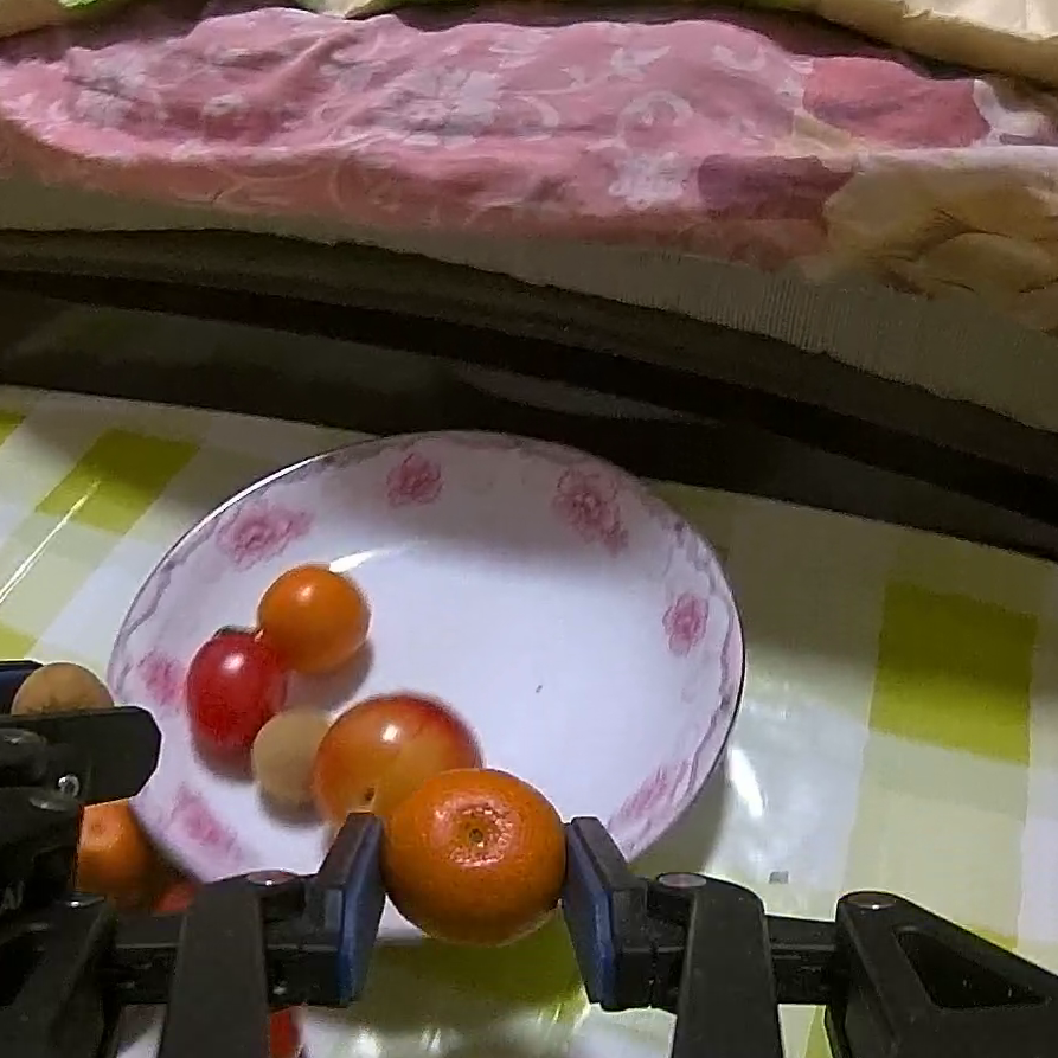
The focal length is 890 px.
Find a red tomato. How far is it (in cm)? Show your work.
Pixel: (231, 691)
Edge pixels: (199, 747), (261, 640)
Apparent size = √((261 − 199)² + (747 − 640)²) = 124 px
Actual size ≈ 3.6 cm
Distance = focal length × actual size / apparent size = 890 × 3.6 / 124 = 25.8 cm
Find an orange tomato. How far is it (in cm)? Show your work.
Pixel: (315, 617)
Edge pixels: (281, 575), (349, 663)
Apparent size = √((349 − 281)² + (663 − 575)²) = 111 px
Actual size ≈ 3.4 cm
Distance = focal length × actual size / apparent size = 890 × 3.4 / 111 = 27.3 cm
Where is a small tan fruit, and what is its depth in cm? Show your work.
Pixel: (289, 745)
Edge pixels: (276, 801), (296, 709)
Apparent size = √((296 − 276)² + (801 − 709)²) = 94 px
Actual size ≈ 2.6 cm
Distance = focal length × actual size / apparent size = 890 × 2.6 / 94 = 24.6 cm
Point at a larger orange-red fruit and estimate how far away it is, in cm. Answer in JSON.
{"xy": [385, 755], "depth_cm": 21.0}
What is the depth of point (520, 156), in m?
0.240
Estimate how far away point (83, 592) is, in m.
0.317
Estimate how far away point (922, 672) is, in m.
0.261
